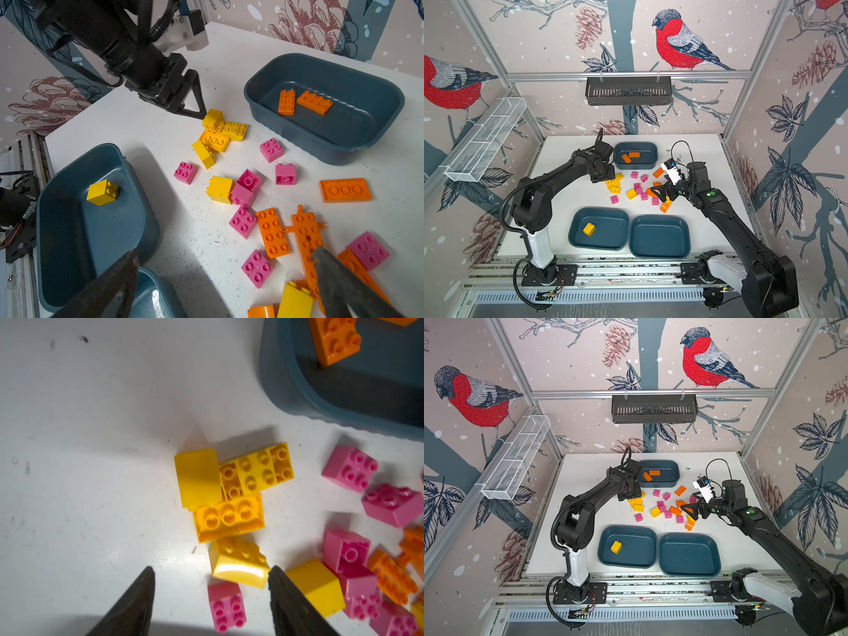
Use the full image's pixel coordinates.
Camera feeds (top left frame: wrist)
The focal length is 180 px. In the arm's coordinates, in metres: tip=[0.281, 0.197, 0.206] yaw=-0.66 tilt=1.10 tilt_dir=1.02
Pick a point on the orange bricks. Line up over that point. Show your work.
Orange bricks: pixel (274, 234)
Where the gripper would land: (253, 278)
Gap right in the picture ≈ 0.034 m
Gap up in the picture ≈ 0.051 m
Picture right, in the arm's axes = (cos(yaw), sin(yaw)) = (cos(-0.66), sin(-0.66)) = (0.790, -0.613)
Picture up, in the arm's axes = (-sin(yaw), cos(yaw)) = (0.613, 0.790)
Move = gap right * picture right + gap up * picture up = 0.034 * (0.790, -0.613) + 0.051 * (0.613, 0.790) = (0.058, 0.019) m
Target = tip + move = (0.281, 0.197) + (0.058, 0.019) = (0.339, 0.216) m
Length of the move = sqrt(0.058^2 + 0.019^2) = 0.061 m
Lined up already (within 0.02 m)? 0.061 >= 0.02, so no
